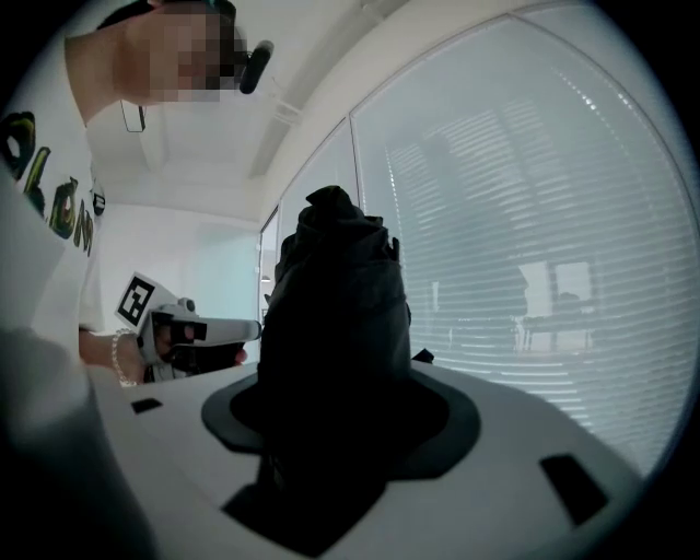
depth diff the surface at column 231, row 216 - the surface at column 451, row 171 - 1.62 m.
